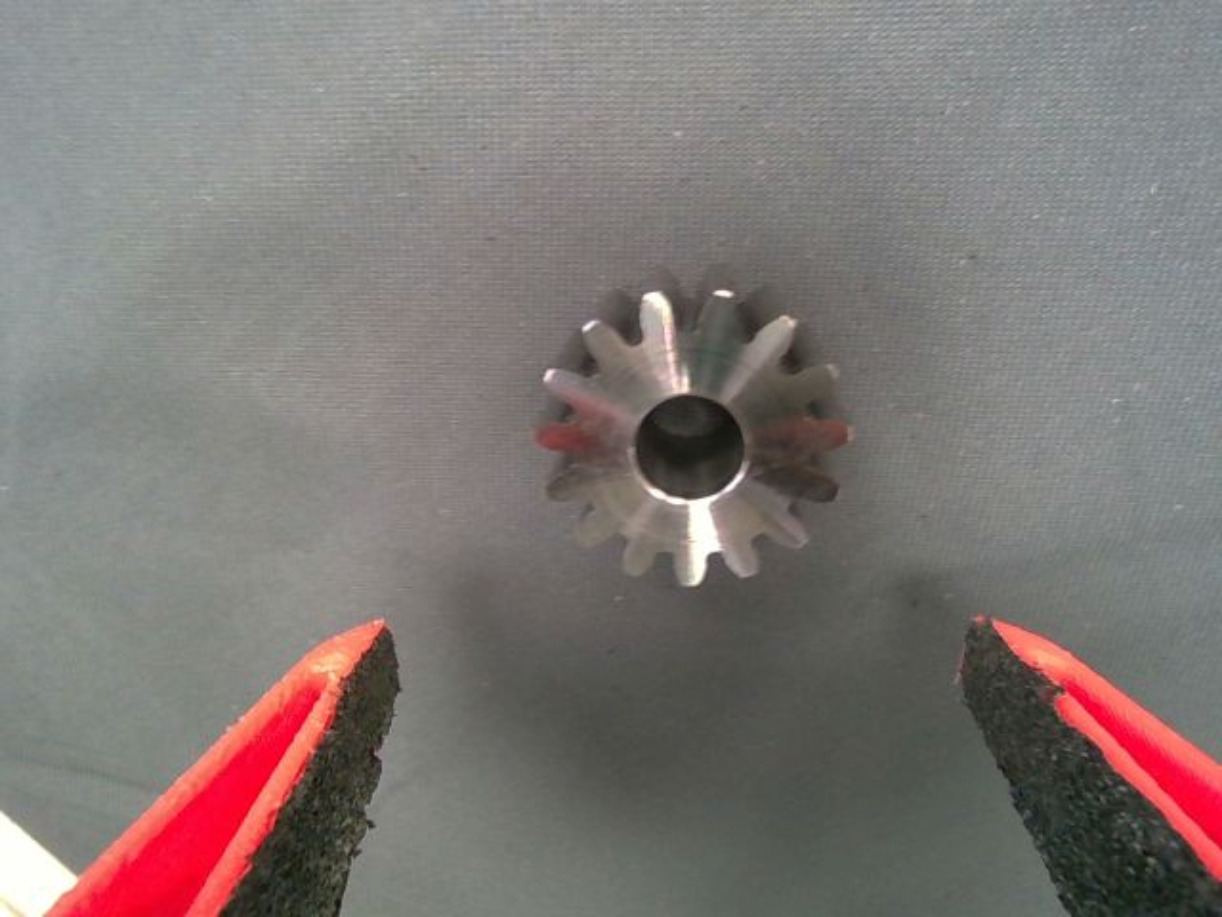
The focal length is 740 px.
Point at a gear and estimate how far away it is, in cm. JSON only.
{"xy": [692, 444], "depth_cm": 10.9}
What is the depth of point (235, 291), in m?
0.12
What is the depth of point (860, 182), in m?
0.11
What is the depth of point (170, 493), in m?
0.14
